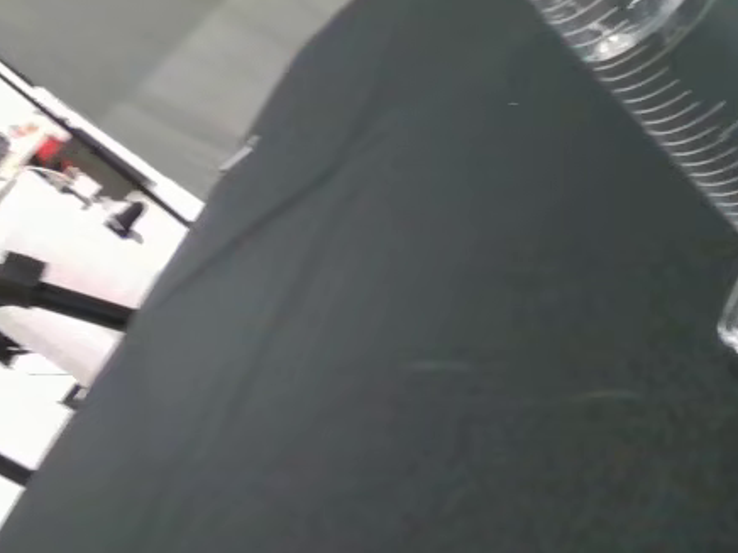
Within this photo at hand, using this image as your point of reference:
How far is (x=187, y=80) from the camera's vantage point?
6.930 ft

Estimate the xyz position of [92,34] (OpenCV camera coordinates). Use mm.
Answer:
(-541, -474, 2082)

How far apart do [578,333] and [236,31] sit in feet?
6.059

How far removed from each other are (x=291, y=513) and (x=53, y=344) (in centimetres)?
285.4

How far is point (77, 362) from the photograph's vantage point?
10.211 feet

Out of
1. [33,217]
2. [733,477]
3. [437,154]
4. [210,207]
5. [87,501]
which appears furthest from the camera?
[33,217]

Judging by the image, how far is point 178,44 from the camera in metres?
2.066

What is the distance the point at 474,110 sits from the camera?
0.459 metres

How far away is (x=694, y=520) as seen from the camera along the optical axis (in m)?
0.199

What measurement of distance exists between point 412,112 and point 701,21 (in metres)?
0.363

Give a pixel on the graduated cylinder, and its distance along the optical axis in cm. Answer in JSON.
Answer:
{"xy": [701, 98], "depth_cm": 17.8}

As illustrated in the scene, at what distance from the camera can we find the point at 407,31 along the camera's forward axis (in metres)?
0.657

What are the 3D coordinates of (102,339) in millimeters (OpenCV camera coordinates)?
(-774, 184, 3039)

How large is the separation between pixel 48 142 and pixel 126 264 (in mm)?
3126

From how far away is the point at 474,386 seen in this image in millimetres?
299

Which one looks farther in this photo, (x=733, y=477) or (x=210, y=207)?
(x=210, y=207)

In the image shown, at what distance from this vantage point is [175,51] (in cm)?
207.5

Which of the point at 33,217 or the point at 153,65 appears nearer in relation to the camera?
the point at 153,65
